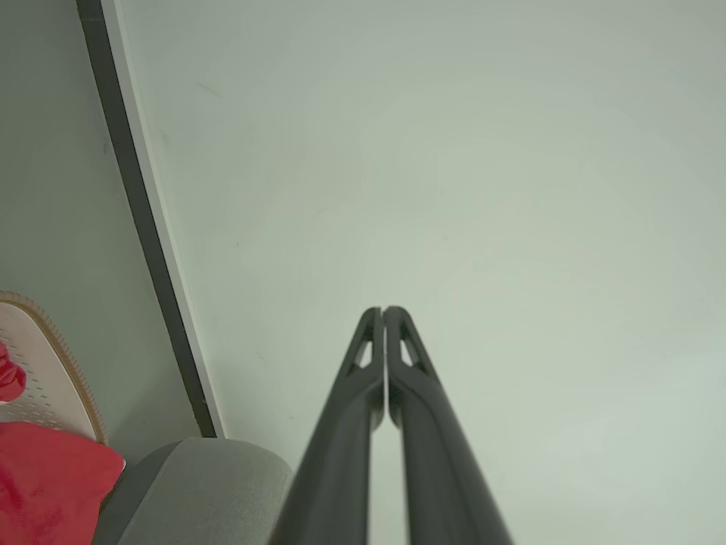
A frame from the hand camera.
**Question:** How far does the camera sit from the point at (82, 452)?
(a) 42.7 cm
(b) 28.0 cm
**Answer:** a

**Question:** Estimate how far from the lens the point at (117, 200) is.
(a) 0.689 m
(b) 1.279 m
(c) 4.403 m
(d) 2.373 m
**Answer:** a

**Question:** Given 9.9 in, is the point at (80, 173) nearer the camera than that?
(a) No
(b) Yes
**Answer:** a

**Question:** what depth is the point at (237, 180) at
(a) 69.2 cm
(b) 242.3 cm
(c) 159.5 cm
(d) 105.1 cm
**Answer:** a

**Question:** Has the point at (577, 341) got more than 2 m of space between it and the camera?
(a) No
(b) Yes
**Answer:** a

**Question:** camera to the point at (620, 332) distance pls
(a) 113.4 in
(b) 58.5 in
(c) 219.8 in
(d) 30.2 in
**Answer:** d

